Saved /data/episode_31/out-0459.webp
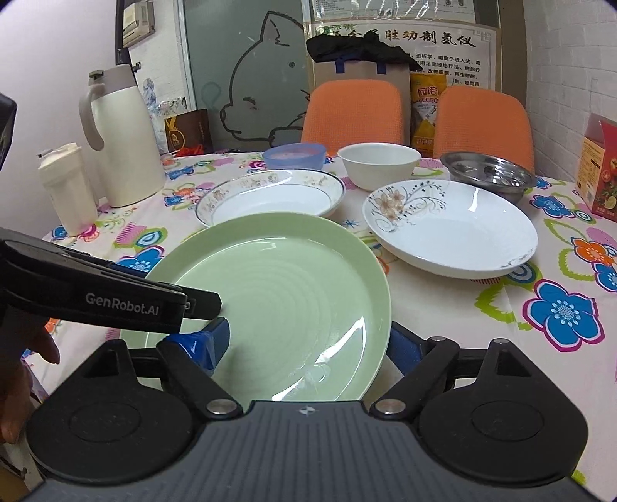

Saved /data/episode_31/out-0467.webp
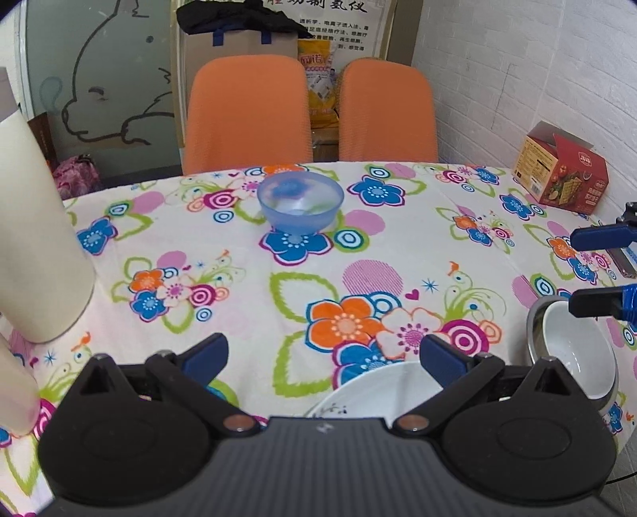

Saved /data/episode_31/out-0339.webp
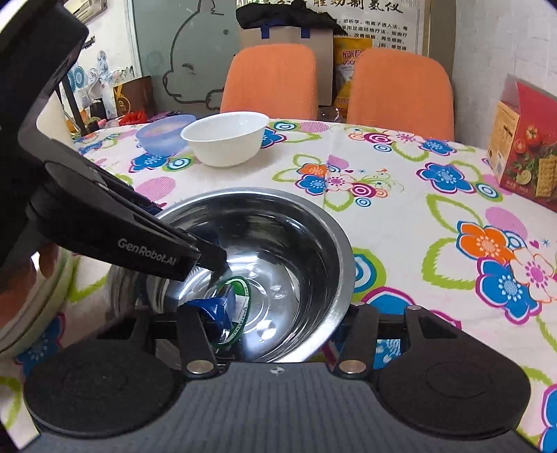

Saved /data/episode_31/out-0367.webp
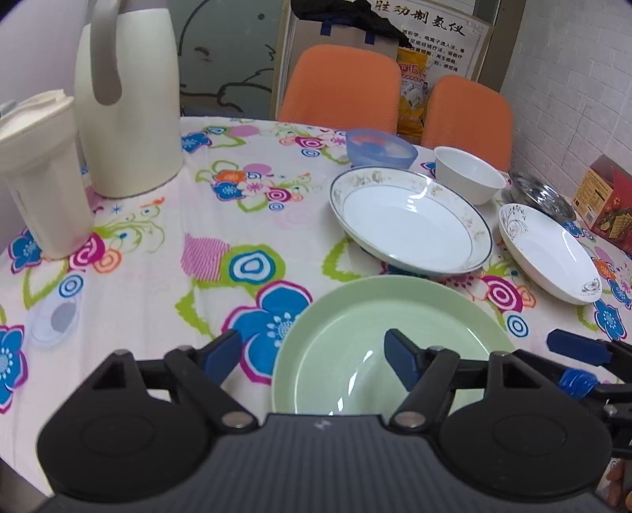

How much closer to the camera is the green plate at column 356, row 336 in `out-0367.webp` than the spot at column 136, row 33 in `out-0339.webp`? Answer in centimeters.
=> 99.1 centimeters
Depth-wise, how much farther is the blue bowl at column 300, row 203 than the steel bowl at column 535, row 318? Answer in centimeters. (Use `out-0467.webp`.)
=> ~13.6 centimeters
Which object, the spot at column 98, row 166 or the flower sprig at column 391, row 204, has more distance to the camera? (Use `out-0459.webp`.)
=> the spot at column 98, row 166
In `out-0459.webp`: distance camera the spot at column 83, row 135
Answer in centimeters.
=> ~49.7 centimeters
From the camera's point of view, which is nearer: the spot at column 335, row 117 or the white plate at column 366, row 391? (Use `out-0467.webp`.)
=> the white plate at column 366, row 391
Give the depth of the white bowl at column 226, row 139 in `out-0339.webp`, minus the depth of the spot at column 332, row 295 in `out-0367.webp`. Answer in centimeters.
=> 7.4 centimeters
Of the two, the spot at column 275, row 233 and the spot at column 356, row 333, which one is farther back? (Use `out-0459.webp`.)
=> the spot at column 275, row 233
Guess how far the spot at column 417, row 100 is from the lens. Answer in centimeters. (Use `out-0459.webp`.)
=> ~106.5 centimeters
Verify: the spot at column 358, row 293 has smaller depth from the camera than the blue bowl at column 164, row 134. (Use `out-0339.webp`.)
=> yes
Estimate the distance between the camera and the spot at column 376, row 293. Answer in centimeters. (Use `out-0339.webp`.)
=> ~16.5 centimeters
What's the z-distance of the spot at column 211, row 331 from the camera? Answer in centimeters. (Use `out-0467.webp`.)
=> ~23.7 centimeters
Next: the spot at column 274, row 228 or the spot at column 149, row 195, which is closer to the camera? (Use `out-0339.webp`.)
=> the spot at column 274, row 228
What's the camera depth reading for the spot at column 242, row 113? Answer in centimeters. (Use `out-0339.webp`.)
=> ~34.5 centimeters
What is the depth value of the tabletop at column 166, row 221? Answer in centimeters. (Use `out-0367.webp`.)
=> ~25.0 centimeters
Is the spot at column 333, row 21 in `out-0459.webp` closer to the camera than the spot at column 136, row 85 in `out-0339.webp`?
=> yes
